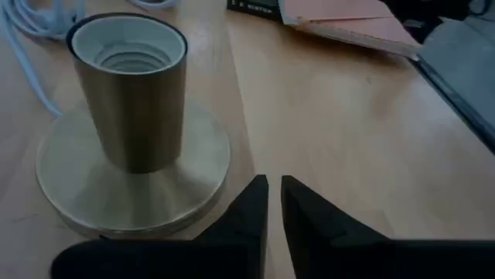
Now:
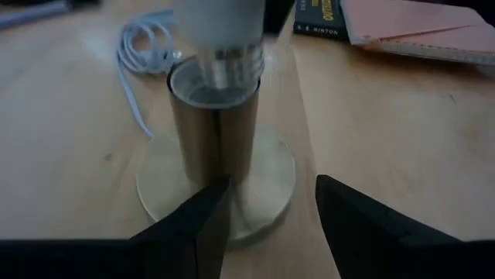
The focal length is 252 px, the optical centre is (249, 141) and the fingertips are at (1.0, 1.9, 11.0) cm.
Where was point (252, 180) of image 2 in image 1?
[183, 160]
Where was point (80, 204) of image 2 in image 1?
out of view
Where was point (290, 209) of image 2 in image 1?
[225, 190]
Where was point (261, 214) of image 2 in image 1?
[194, 195]
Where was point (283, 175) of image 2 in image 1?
[218, 156]
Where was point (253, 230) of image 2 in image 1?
[185, 212]
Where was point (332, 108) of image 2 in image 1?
[267, 87]
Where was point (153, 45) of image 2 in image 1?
[56, 3]
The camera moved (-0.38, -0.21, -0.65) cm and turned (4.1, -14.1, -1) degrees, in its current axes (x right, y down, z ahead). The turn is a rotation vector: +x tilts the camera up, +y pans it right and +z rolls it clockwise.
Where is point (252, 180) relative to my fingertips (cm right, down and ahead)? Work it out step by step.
Match in image 1: (183, 160)
Lens distortion: small
Corrected for the turn = (183, 160) rotated by (-4.1, 14.1, 1) degrees = (246, 177)
Parallax in x = 246 - 252 = -6 px, too small to triangulate
Depth by eye ≈ 15.5 cm
Right of the camera = (x - centre x) * depth / focal length = (252 - 249) * 15.5 / 252 = 0.2 cm
Down from the camera = (y - centre y) * depth / focal length = (180 - 141) * 15.5 / 252 = 2.4 cm
From the fingertips = (right, down, depth) - fingertips = (0.2, 2.4, 15.5) - (1.0, 1.9, 11.0) = (-0.8, 0.5, 4.5) cm
Between the fingers? no
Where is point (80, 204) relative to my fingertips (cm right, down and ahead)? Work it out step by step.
Match in image 1: out of view, so can't triangulate
Depth by eye ≈ 14.4 cm
Right of the camera ≈ -9.8 cm
Down from the camera ≈ 3.7 cm
From the fingertips = (right, down, depth) - fingertips = (-9.8, 3.7, 14.4) - (1.0, 1.9, 11.0) = (-10.8, 1.8, 3.4) cm
Between the fingers? no
